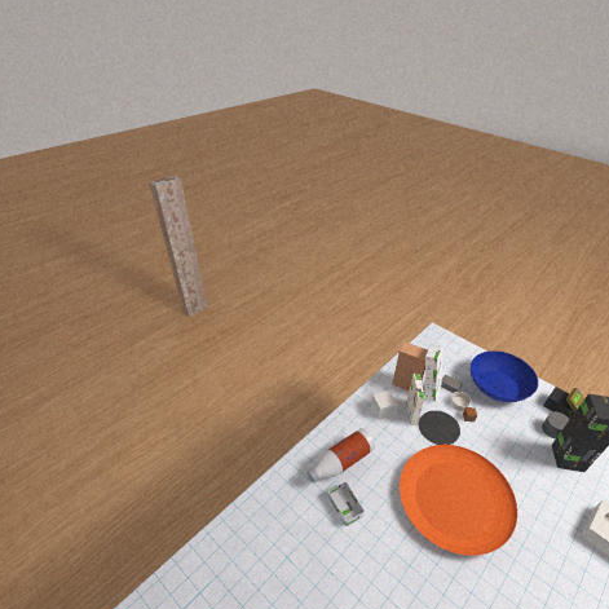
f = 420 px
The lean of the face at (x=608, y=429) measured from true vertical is 0°.
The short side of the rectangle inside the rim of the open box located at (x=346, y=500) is 43 mm.
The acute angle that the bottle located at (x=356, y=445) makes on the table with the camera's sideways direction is 35°.
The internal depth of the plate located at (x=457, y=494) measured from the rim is 20 mm.
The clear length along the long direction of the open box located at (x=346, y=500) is 76 mm.
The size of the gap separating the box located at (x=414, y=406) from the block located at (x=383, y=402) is 37 mm.
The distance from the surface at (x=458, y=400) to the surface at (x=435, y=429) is 129 mm.
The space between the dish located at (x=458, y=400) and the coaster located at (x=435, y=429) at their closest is 28 mm.
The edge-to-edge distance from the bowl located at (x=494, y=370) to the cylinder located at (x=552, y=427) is 59 mm.
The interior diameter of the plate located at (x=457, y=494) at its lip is 250 mm.
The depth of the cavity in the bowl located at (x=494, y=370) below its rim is 49 mm.
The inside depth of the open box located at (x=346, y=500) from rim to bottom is 21 mm.
